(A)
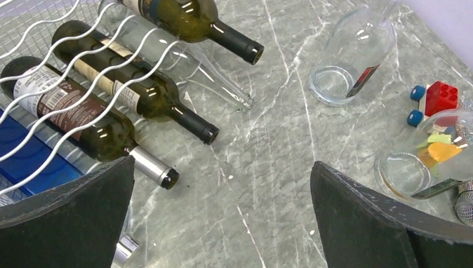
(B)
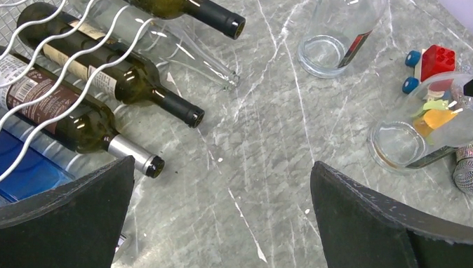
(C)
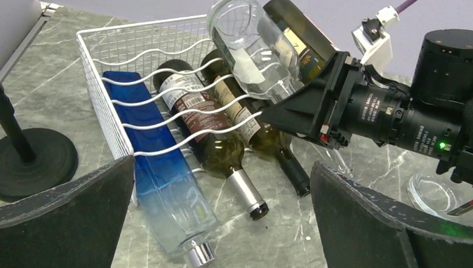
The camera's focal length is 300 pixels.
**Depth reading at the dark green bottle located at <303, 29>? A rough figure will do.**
0.47 metres

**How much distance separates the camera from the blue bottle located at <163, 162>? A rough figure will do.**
0.39 metres

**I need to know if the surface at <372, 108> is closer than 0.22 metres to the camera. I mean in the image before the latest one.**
no

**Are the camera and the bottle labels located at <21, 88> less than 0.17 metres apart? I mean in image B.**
no

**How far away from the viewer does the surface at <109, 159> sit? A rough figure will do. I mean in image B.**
0.43 metres

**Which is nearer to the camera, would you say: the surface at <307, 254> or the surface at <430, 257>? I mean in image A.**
the surface at <430, 257>

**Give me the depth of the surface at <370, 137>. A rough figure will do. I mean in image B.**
0.49 metres

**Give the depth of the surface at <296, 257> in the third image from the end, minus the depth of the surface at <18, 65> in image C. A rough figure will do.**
-0.10 metres

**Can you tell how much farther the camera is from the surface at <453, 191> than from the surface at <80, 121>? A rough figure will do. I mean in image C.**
0.10 metres

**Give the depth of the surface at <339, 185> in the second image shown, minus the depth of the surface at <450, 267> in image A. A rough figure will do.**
0.06 metres

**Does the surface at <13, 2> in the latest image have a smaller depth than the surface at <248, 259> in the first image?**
no

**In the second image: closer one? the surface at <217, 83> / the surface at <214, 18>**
the surface at <214, 18>

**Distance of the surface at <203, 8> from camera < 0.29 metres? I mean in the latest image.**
no

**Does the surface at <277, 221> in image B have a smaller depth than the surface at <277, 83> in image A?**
yes

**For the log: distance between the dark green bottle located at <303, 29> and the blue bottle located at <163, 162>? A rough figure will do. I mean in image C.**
0.29 metres

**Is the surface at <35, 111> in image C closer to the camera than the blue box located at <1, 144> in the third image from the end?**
no

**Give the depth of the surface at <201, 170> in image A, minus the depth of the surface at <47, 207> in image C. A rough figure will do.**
0.38 metres

